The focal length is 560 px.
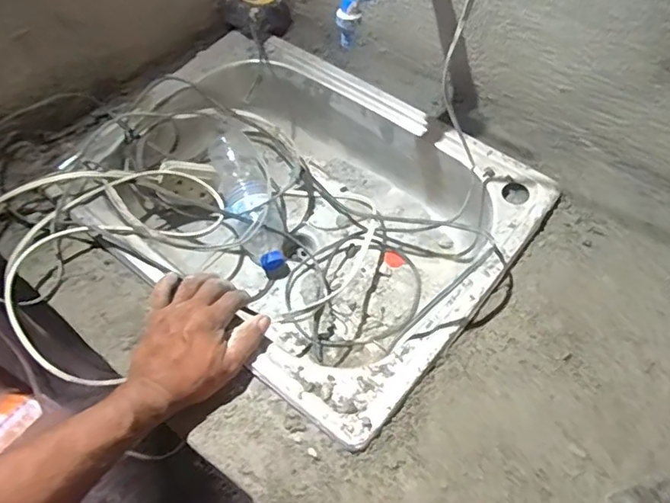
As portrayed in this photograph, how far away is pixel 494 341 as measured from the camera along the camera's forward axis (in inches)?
22.22

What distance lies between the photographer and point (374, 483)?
50.0cm

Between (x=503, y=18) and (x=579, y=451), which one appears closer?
(x=579, y=451)

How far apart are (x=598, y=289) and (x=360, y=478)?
1.026 ft

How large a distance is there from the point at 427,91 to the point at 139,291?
0.445 m

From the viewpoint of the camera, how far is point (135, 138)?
761 mm

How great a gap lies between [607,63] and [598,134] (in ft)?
0.313

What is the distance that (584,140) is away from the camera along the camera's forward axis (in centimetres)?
67.2

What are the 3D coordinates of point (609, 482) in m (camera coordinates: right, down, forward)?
(0.237, 0.200, 0.487)

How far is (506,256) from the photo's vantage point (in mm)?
607

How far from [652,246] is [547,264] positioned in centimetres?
11.5

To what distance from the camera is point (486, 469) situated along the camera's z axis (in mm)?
500

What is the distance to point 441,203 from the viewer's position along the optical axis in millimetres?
754

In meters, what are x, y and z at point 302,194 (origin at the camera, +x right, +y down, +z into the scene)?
(-0.048, -0.084, 0.831)

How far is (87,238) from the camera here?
659 millimetres

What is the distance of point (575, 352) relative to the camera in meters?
0.554

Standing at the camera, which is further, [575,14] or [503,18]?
[503,18]

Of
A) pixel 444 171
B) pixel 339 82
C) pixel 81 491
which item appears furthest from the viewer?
pixel 339 82

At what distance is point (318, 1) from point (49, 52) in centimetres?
37.3

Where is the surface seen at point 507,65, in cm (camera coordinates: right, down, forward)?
(20.5, -22.1, 66.8)

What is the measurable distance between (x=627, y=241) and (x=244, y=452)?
0.459 metres

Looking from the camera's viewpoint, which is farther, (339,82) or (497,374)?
(339,82)

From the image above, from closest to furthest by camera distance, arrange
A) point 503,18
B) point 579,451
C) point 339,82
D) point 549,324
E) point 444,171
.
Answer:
point 579,451
point 549,324
point 503,18
point 444,171
point 339,82
